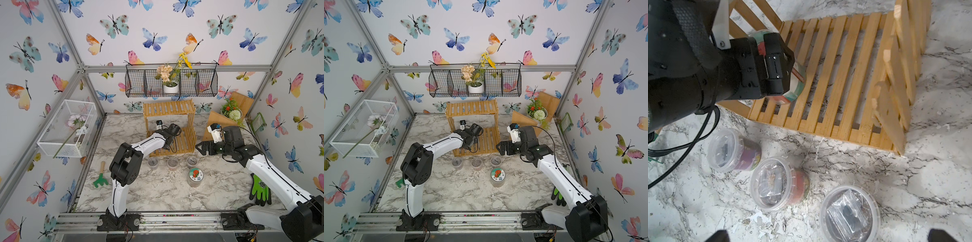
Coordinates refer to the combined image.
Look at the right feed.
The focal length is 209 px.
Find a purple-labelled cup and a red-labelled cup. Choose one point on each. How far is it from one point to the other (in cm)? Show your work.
Purple-labelled cup: pixel (734, 150), depth ≈ 33.3 cm
Red-labelled cup: pixel (780, 181), depth ≈ 28.8 cm
Gap in the image plane ≈ 9.0 cm
Depth gap = 33.3 − 28.8 = 4.5 cm
Straight-line distance = √(gap in the image plane² + depth gap²) = √(9.0² + 4.5²) = 10.1 cm
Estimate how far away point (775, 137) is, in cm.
39.0
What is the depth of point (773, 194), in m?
0.287
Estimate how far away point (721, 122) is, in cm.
46.4
